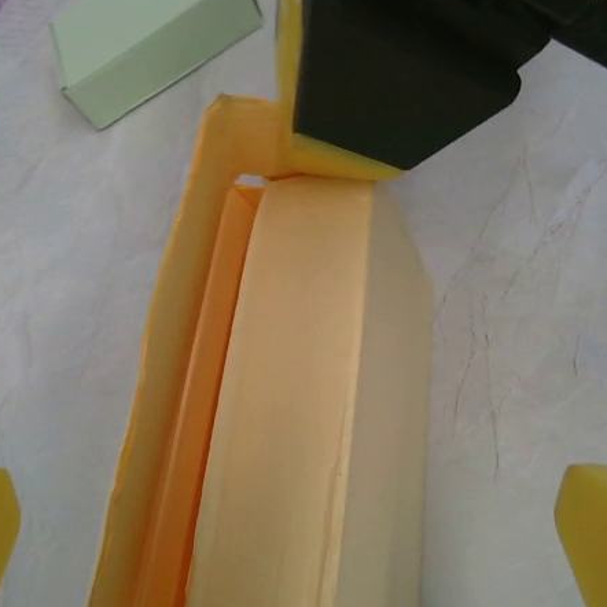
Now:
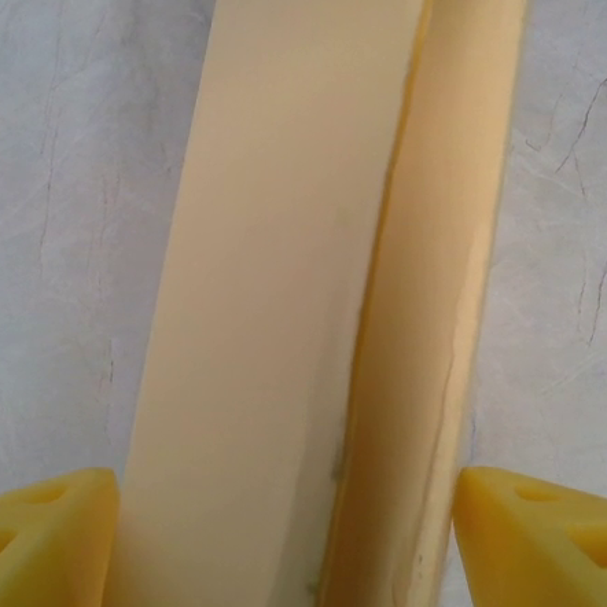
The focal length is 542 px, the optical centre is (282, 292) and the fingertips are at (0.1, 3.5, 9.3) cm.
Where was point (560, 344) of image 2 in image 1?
[433, 439]
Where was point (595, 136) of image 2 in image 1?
[450, 308]
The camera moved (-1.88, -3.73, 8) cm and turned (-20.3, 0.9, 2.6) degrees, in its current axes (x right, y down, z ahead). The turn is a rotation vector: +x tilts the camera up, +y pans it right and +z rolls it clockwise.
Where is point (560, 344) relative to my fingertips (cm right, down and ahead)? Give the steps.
Match in image 1: (433, 439)
Lens distortion: small
Without the rotation = (433, 439) rotated by (20.3, -0.9, -2.6) degrees = (422, 237)
Shift in x = 422 - 560 = -138 px
Pixels from centre = 422 - 282 = 140 px
Depth = (focal length · move right - pixels from centre · move ahead) / shift = (542 · (-1.88) - 140 · 8) / (-138) = (-1018.96 - 1120) / (-138) = -2138.96 / (-138) = 15.5 cm
Right of the camera ≈ 8.1 cm
Down from the camera ≈ 1.5 cm
Offset = (right, down, depth) - fingertips = (8.1, 1.5, 15.5) - (0.1, 3.5, 9.3) = (8.0, -2.0, 6.2) cm
Is that point where the fingertips would close? no
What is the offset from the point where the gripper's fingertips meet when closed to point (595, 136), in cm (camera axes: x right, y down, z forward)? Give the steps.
Match in image 1: (450, 308)
Lens distortion: small
Without the rotation = (450, 308) rotated by (20.3, -0.9, -2.6) degrees = (446, 102)
Shift in x = 446 - 595 = -149 px
Pixels from centre = 446 - 282 = 164 px
Depth = (focal length · move right - pixels from centre · move ahead) / shift = (542 · (-1.88) - 164 · 8) / (-149) = (-1018.96 - 1312) / (-149) = -2330.96 / (-149) = 15.6 cm
Right of the camera = (x - centre x) · depth / focal length = (595 - 282) · 15.6 / 542 = 9.0 cm
Down from the camera = (y - centre y) · depth / focal length = (136 - 292) · 15.6 / 542 = -4.5 cm
Offset = (right, down, depth) - fingertips = (9.0, -4.5, 15.6) - (0.1, 3.5, 9.3) = (8.9, -8.0, 6.3) cm
Is that point where the fingertips would close? no
